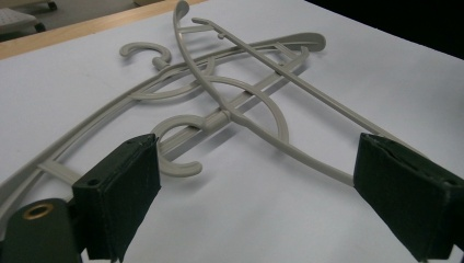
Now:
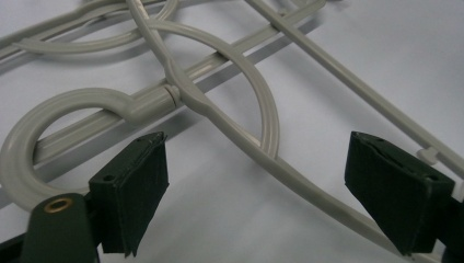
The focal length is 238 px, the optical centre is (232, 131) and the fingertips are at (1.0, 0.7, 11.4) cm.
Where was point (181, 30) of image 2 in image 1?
[219, 79]
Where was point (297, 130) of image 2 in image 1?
[300, 134]
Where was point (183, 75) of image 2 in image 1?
[229, 104]
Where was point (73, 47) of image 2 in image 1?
[159, 95]
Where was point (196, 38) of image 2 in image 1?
[230, 83]
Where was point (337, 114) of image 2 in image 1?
[326, 124]
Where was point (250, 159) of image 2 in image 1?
[274, 148]
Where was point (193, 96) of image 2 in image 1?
[238, 115]
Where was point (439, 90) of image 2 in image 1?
[395, 105]
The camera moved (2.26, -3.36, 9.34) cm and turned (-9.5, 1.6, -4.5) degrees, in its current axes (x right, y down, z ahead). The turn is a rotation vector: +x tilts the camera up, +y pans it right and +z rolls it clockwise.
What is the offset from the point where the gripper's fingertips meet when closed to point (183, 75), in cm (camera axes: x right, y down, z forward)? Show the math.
In image 1: (229, 104)
Lens distortion: small
Corrected for the turn = (229, 104) rotated by (9.5, -1.6, 4.5) degrees = (226, 62)
Parallax in x = 226 - 183 = 43 px
Pixels from centre = 226 - 232 = -6 px
Depth = (focal length · move right - pixels from centre · move ahead) / parallax = (238 · 2.26 - (-6) · 9.34) / 43 = (537.88 - (-56.04)) / 43 = 593.92 / 43 = 13.8 cm
Right of the camera = (x - centre x) · depth / focal length = (183 - 232) · 13.8 / 238 = -2.8 cm
Down from the camera = (y - centre y) · depth / focal length = (75 - 131) · 13.8 / 238 = -3.2 cm
Offset = (right, down, depth) - fingertips = (-2.8, -3.2, 13.8) - (1.0, 0.7, 11.4) = (-3.8, -3.9, 2.4) cm
Between the fingers? no
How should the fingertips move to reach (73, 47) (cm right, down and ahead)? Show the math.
In image 1: (159, 95)
Lens distortion: small
Corrected for the turn = (159, 95) rotated by (9.5, -1.6, 4.5) degrees = (153, 46)
Parallax in x = 153 - 73 = 80 px
Pixels from centre = 153 - 232 = -79 px
Depth = (focal length · move right - pixels from centre · move ahead) / parallax = (238 · 2.26 - (-79) · 9.34) / 80 = (537.88 - (-737.86)) / 80 = 1275.74 / 80 = 15.9 cm
Right of the camera = (x - centre x) · depth / focal length = (73 - 232) · 15.9 / 238 = -10.6 cm
Down from the camera = (y - centre y) · depth / focal length = (47 - 131) · 15.9 / 238 = -5.6 cm
Offset = (right, down, depth) - fingertips = (-10.6, -5.6, 15.9) - (1.0, 0.7, 11.4) = (-11.6, -6.3, 4.5) cm
Between the fingers? no
